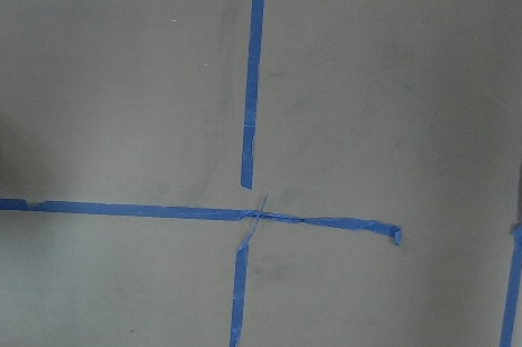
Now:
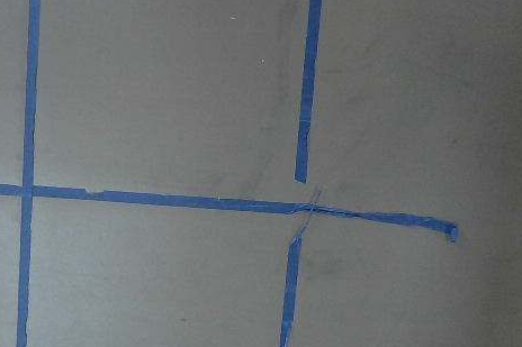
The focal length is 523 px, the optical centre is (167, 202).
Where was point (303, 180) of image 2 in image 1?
[248, 186]
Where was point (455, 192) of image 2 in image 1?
[398, 195]
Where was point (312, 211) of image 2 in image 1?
[258, 218]
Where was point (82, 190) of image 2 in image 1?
[22, 201]
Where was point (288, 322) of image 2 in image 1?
[237, 329]
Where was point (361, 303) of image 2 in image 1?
[309, 308]
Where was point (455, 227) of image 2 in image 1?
[398, 230]
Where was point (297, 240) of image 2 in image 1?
[244, 247]
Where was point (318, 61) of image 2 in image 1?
[262, 64]
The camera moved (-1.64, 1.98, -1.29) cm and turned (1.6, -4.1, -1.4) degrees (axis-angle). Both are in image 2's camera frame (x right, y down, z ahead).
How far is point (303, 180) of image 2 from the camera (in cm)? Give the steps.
Match in image 1: (248, 186)
Lens distortion: small
With the camera's turn undone = (248, 186) rotated by (-1.6, 4.1, 1.4) degrees = (287, 203)
Shift in y = 203 - 180 = 23 px
Pixels from centre = 203 - 202 = 1 px
Depth = (focal length * move down - pixels from centre * move ahead) / shift = (523 * 1.98 - 1 * (-1.29)) / 23 = (1035.54 - (-1.29)) / 23 = 1036.83 / 23 = 45.1 cm
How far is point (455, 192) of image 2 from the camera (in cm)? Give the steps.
Match in image 1: (398, 195)
Lens distortion: small
With the camera's turn undone = (398, 195) rotated by (-1.6, 4.1, 1.4) degrees = (444, 216)
Shift in y = 216 - 192 = 24 px
Pixels from centre = 216 - 202 = 14 px
Depth = (focal length * move down - pixels from centre * move ahead) / shift = (523 * 1.98 - 14 * (-1.29)) / 24 = (1035.54 - (-18.06)) / 24 = 1053.6 / 24 = 43.9 cm
